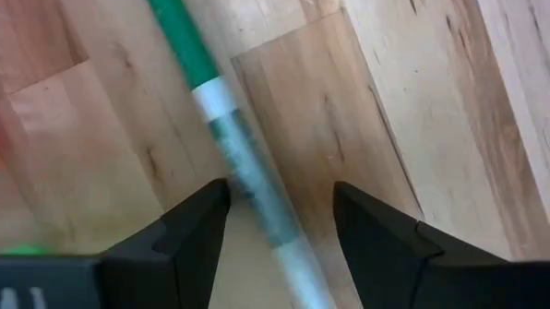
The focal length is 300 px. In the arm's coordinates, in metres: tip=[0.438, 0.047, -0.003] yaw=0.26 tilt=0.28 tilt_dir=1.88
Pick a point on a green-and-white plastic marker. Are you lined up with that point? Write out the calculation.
Green-and-white plastic marker: at (226, 143)
Going straight down, the gripper lands at: (284, 197)
Error right in the picture ~ -0.018 m
Error up in the picture ~ 0.020 m
Picture right, in the arm's axes = (cos(yaw), sin(yaw)) = (cos(0.26), sin(0.26)) = (0.966, 0.257)
Picture up, in the arm's axes = (-sin(yaw), cos(yaw)) = (-0.257, 0.966)
Move = error right * picture right + error up * picture up = -0.018 * (0.966, 0.257) + 0.020 * (-0.257, 0.966) = (-0.023, 0.015) m
New position = tip + move = (0.438, 0.047) + (-0.023, 0.015) = (0.415, 0.062) m
Length of the move = sqrt((-0.023)**2 + 0.015**2) = 0.027 m
Lined up (within 0.02 m)? 0.027 >= 0.02, so no
